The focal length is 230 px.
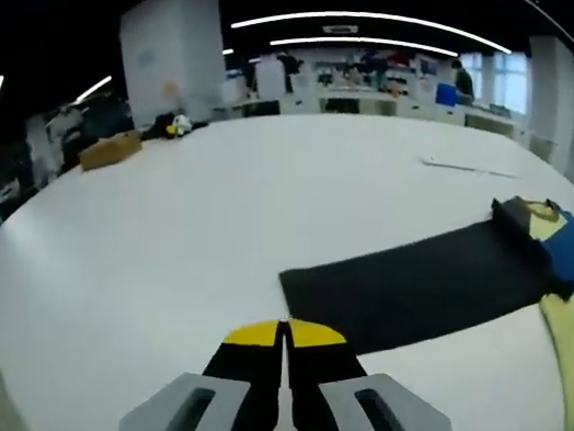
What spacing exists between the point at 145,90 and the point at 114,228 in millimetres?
2840

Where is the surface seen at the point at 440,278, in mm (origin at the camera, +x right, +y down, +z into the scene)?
(140, 55, 172)

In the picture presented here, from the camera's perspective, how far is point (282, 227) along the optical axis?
0.870ft

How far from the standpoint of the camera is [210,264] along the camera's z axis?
0.228m

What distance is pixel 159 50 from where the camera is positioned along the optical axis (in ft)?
6.177

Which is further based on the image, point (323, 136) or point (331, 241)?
point (323, 136)

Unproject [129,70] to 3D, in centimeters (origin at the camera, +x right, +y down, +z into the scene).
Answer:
(-196.2, -185.0, 199.6)

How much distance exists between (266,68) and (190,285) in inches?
93.43

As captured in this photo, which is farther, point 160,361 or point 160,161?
point 160,161

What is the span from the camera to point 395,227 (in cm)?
24.2

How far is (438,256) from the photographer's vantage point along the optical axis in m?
0.195

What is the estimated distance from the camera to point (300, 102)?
2.177 m

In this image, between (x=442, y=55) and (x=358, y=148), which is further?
(x=442, y=55)

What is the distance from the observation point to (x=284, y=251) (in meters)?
0.231

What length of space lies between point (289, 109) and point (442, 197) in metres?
2.216

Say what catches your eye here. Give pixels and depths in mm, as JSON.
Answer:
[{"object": "cardboard box", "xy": [108, 150], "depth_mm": 658}, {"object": "thin pale strip", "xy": [465, 165], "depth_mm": 391}, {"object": "long black strip", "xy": [415, 287], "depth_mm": 169}]

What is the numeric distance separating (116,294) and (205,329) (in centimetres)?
13.0

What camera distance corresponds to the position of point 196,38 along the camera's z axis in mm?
1989
